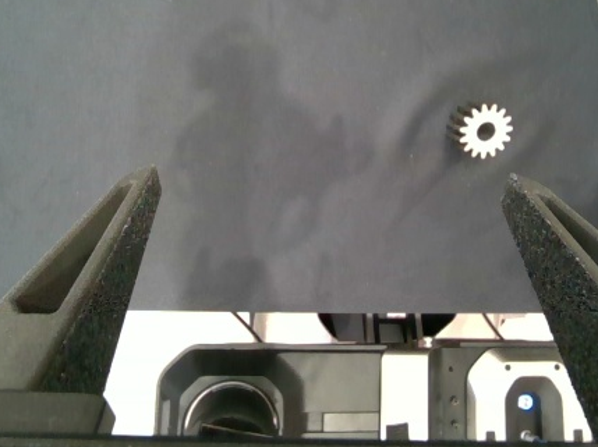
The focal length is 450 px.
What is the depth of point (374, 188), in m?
0.377
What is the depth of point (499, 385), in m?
0.507
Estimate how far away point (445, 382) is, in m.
0.514
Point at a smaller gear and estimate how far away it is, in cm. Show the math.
Pixel: (481, 127)
Endpoints: (480, 106), (480, 158)
Size in the image = 158 - 106 = 52 px
True size ~ 4.0 cm
Distance = focal length * true size / size in the image = 450 * 4.0 / 52 = 34.6 cm
